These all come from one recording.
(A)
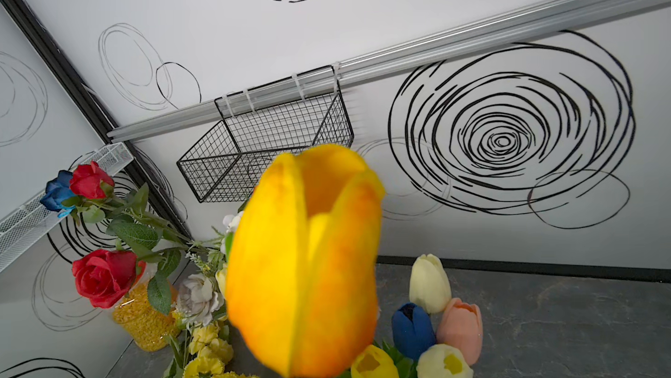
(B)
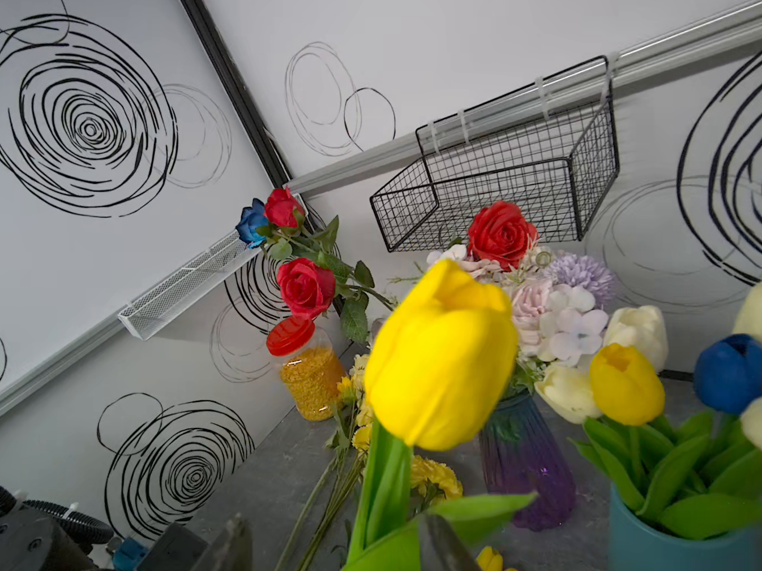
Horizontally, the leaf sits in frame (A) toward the left.
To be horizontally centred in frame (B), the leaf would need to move left.
